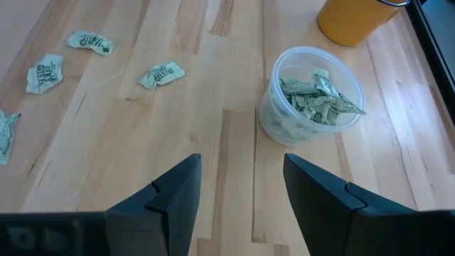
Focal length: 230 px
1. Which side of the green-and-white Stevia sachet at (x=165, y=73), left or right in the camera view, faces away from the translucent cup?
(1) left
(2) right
1
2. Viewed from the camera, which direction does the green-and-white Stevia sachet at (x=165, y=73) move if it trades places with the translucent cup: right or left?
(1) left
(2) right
2
